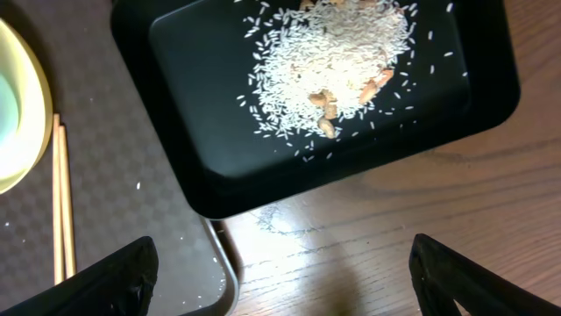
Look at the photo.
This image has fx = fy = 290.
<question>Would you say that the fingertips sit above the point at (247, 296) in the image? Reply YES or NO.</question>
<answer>YES</answer>
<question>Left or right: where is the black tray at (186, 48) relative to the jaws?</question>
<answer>left</answer>
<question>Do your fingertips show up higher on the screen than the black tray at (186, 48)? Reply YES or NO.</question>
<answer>NO</answer>
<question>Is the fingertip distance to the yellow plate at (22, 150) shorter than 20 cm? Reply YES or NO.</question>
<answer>NO</answer>
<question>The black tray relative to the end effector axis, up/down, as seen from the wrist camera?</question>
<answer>up 5.4 cm</answer>
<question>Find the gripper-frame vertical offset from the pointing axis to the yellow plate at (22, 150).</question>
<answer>down 3.3 cm</answer>
